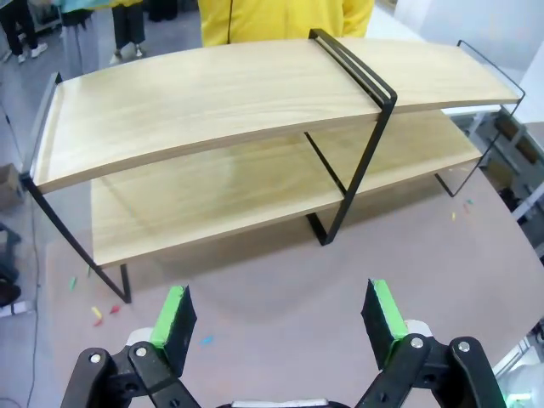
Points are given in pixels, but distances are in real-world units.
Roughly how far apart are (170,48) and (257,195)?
2309mm

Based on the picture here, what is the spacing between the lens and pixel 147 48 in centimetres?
218.8

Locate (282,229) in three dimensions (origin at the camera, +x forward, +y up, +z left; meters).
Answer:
(0.609, -0.038, -0.035)

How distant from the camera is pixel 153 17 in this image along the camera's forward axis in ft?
8.425

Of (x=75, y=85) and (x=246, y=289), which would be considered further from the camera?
(x=246, y=289)

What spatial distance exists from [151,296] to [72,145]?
1.036 ft

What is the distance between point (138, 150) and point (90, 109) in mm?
106

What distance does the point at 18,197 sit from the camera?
4.611 ft

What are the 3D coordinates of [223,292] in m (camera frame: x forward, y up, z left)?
(0.537, -0.147, 0.074)

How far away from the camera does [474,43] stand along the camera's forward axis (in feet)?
4.464

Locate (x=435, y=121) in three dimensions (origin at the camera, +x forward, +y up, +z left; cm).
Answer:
(69.3, 23.2, -44.2)

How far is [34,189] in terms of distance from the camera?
0.796 ft

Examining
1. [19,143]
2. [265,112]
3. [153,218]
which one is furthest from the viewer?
[19,143]

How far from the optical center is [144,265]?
531 mm

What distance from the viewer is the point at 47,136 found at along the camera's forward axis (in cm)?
27.8

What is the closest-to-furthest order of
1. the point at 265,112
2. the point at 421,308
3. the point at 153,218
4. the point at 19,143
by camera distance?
the point at 265,112 → the point at 153,218 → the point at 421,308 → the point at 19,143

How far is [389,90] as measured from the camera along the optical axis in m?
0.342

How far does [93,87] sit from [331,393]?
0.599 meters

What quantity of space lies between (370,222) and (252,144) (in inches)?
12.12

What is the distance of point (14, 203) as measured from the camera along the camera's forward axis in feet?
4.626

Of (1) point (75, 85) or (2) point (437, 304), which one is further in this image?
(2) point (437, 304)

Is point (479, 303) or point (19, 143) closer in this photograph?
point (479, 303)

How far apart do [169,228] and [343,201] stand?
27.4cm
